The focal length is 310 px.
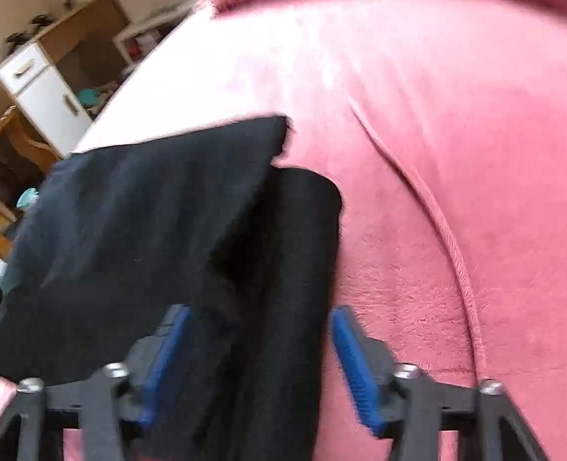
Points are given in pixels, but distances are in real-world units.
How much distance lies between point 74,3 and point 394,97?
2098mm

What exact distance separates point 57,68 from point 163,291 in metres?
2.063

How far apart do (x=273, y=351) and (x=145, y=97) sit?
0.474 meters

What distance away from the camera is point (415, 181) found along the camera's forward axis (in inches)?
8.17

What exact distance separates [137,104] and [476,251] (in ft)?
1.636

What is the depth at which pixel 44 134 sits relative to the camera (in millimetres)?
1013

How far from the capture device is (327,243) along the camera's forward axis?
157 mm

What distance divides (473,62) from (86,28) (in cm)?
203.9

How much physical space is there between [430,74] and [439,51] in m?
0.078

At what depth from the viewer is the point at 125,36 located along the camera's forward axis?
1.206m

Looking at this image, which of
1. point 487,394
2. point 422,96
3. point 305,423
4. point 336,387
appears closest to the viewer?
point 487,394

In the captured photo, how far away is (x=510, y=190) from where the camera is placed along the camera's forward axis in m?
0.183

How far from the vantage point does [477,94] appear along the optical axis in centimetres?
25.2

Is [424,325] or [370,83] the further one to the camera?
[370,83]

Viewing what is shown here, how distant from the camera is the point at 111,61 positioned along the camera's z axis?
153.6 cm

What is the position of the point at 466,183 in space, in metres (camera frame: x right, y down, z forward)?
(0.137, -0.034, 0.197)

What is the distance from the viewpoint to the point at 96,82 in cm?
165.2

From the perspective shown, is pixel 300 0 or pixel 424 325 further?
pixel 300 0

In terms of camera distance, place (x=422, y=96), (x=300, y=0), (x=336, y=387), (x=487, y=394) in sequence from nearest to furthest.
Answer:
(x=487, y=394)
(x=336, y=387)
(x=422, y=96)
(x=300, y=0)

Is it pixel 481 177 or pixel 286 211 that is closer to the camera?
pixel 286 211

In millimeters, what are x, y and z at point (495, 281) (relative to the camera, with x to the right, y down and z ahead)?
(131, 31, 153)

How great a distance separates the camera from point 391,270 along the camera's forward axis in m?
0.178

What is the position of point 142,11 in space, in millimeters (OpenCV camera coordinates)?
(-776, -1257, 1282)
